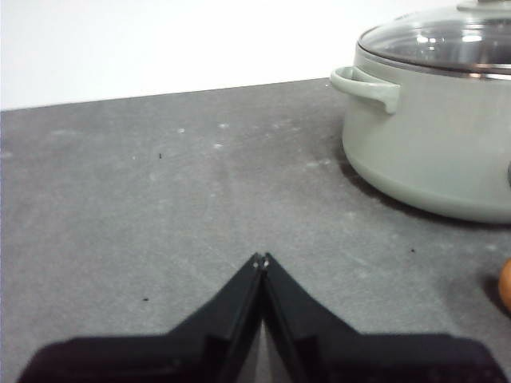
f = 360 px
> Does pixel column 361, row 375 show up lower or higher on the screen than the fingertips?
lower
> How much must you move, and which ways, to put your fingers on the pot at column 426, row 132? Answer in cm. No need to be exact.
right 13, up 2 and forward 17
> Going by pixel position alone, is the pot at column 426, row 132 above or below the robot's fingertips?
above
